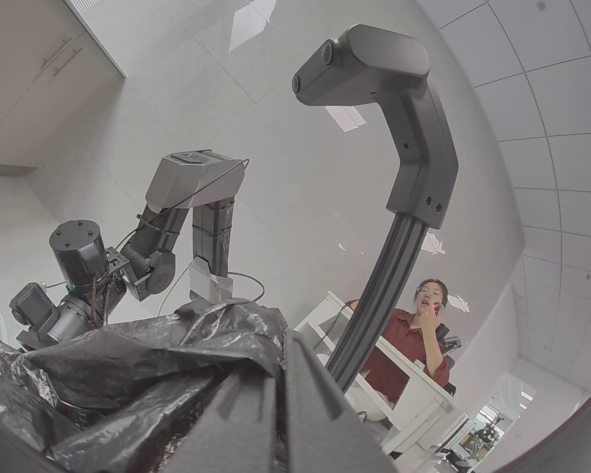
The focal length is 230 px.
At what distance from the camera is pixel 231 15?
91.8 cm

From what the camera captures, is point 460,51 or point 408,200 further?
point 460,51

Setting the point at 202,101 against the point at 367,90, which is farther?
the point at 202,101

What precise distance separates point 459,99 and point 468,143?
14.95 inches

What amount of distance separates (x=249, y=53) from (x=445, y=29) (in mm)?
1681

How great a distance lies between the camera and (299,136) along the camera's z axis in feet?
3.895

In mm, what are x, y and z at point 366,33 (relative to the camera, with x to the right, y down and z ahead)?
(54, -142, 127)

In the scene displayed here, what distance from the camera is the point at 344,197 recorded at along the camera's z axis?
134.6cm

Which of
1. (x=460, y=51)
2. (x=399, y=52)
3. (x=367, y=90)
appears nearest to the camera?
(x=399, y=52)

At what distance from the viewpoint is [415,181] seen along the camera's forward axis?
0.738 feet

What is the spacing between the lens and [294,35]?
1.053 meters

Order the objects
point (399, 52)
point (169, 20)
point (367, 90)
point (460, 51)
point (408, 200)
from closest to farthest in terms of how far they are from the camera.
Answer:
point (399, 52) → point (367, 90) → point (408, 200) → point (169, 20) → point (460, 51)

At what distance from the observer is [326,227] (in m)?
1.346

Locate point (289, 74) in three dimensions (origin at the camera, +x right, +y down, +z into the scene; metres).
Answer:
(-0.018, -0.876, 1.089)

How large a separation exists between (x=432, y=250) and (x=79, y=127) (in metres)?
2.396

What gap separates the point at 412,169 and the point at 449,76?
2.092 meters

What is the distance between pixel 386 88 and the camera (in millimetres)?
183

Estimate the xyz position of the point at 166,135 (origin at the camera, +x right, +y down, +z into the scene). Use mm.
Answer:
(-626, -487, 969)

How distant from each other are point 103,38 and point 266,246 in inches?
58.05

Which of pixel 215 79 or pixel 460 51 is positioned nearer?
pixel 215 79

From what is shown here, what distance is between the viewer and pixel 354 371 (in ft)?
0.849

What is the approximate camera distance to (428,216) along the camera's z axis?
231 millimetres

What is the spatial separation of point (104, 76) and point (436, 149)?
1299mm
